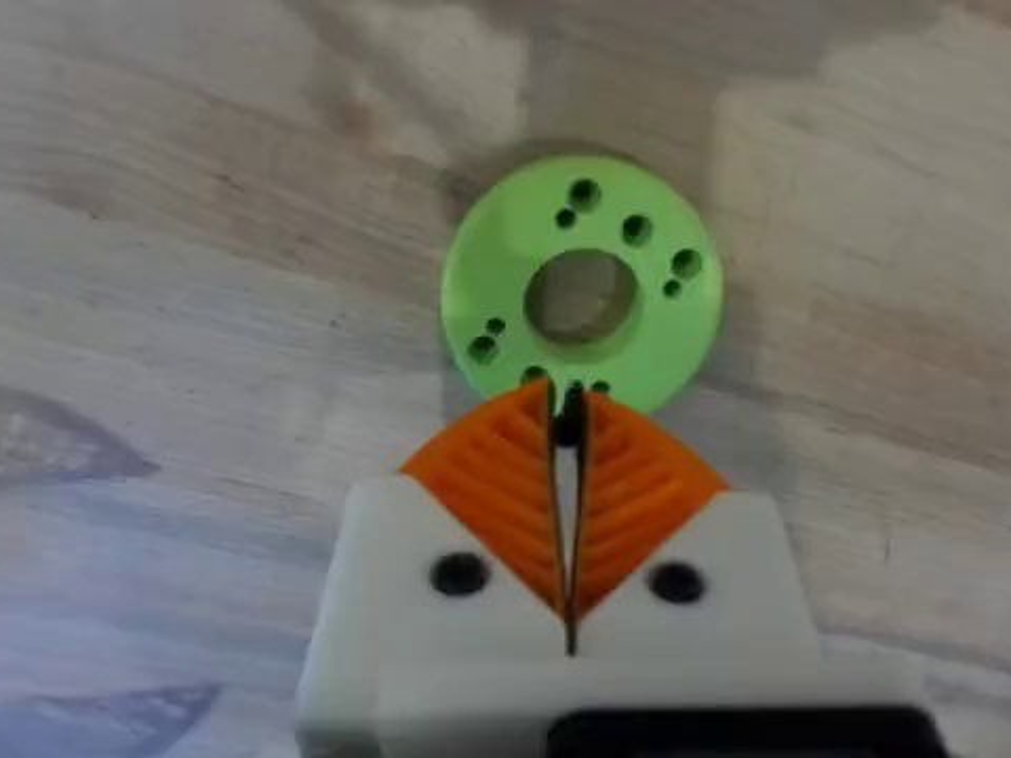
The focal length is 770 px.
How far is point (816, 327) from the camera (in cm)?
26.9
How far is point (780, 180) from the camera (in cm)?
24.7
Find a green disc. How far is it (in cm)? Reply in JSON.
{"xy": [573, 203], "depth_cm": 22.8}
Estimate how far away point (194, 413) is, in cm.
26.5
